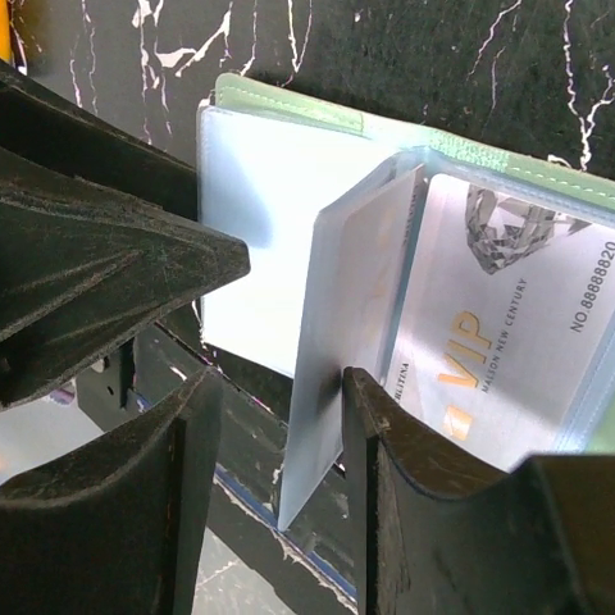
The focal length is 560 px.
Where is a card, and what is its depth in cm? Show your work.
Pixel: (523, 269)
Edge pixels: (405, 295), (592, 359)
Span in the image = √((592 - 405)² + (359 - 295)²) = 198 px
True span ≈ 5.3 cm
Distance = focal length × true span / span in the image = 560 × 5.3 / 198 = 15.0 cm
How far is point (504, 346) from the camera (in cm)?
15.3
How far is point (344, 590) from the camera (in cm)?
27.0
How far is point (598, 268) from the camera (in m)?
0.131
